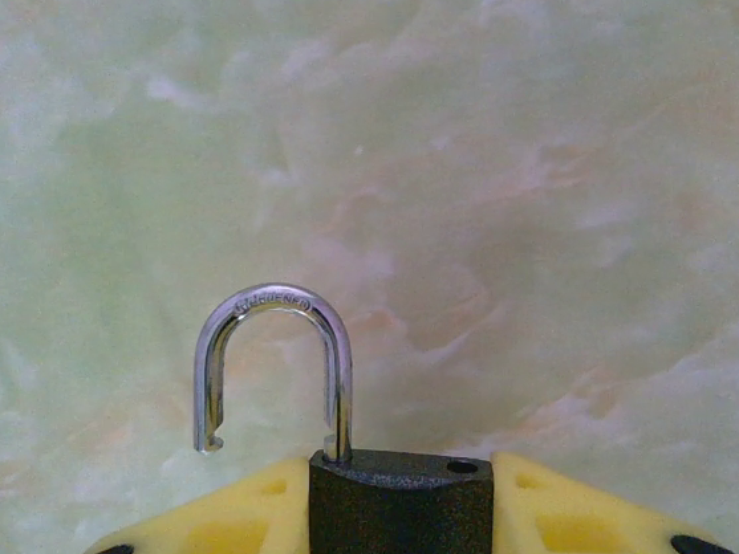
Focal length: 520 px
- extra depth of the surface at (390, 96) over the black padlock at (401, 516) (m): 0.04
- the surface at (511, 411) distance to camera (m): 0.11
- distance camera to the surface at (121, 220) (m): 0.13
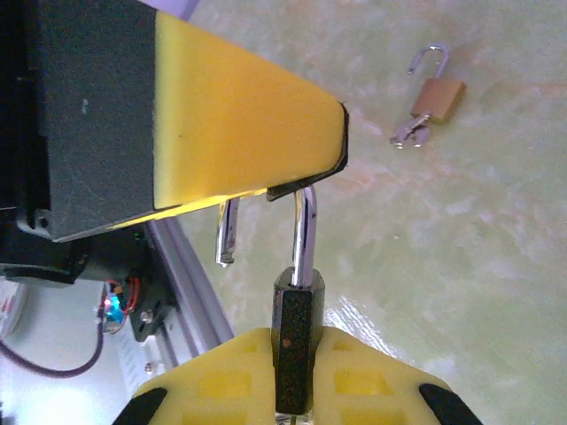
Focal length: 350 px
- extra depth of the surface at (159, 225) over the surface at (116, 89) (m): 0.34
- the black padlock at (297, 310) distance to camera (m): 0.08
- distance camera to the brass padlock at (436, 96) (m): 0.21
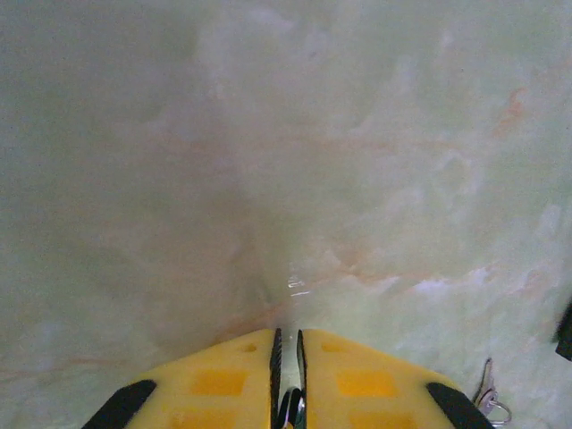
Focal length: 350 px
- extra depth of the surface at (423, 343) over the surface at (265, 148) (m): 0.05
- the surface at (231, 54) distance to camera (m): 0.06
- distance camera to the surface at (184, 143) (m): 0.07
